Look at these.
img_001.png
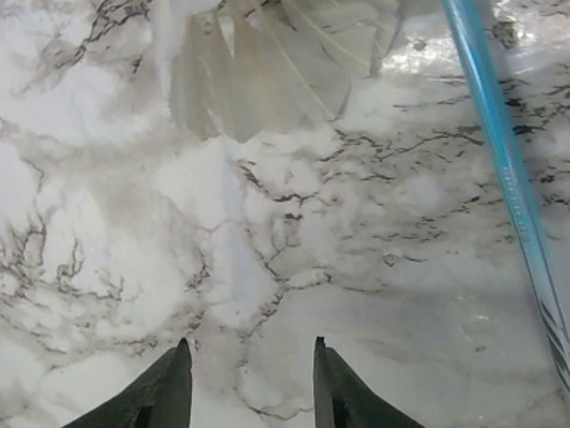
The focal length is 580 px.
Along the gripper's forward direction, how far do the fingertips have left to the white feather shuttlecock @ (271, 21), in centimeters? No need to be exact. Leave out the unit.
10
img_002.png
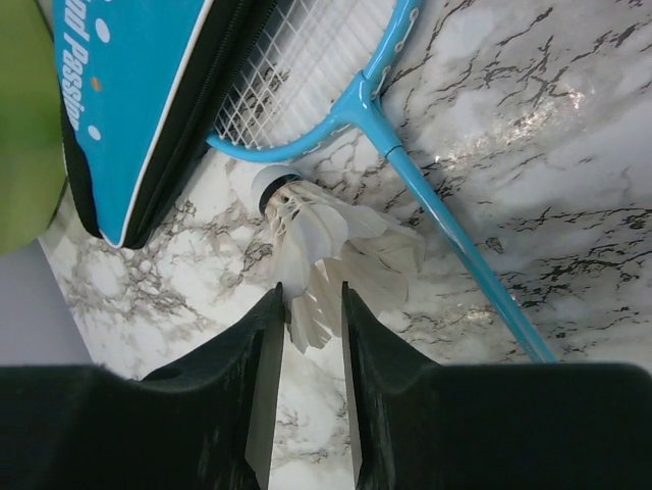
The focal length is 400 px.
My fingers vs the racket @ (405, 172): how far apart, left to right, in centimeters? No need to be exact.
3 right
